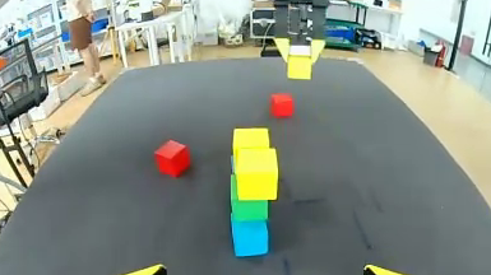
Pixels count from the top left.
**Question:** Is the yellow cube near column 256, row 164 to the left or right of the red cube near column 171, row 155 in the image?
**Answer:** right

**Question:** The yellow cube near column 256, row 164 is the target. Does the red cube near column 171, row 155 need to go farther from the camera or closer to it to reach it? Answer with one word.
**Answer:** closer

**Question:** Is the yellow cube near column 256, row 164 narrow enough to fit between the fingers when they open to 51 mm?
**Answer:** yes

